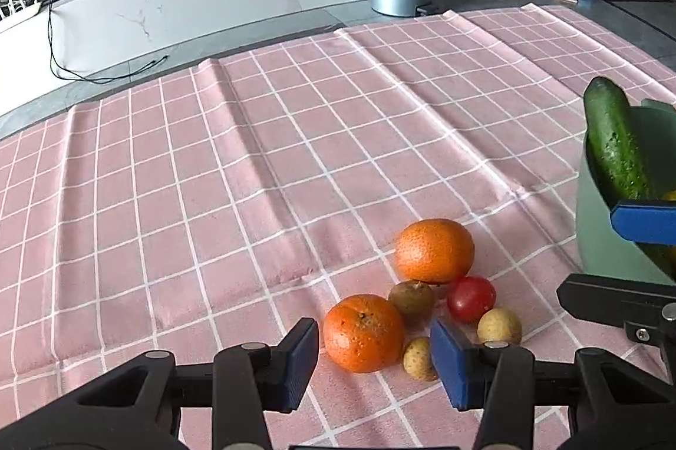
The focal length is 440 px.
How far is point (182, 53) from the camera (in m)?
1.379
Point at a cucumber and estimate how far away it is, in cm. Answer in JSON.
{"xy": [615, 141], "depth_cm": 23.1}
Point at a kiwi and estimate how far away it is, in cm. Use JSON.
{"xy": [411, 297], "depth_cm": 24.2}
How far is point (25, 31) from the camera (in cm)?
104.3
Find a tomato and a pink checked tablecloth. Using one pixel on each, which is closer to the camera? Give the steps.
Tomato: at (470, 297), depth ≈ 24.3 cm
Pink checked tablecloth: at (194, 194), depth ≈ 32.4 cm
Depths: 24.3 < 32.4
Answer: tomato
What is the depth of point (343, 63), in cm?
46.4
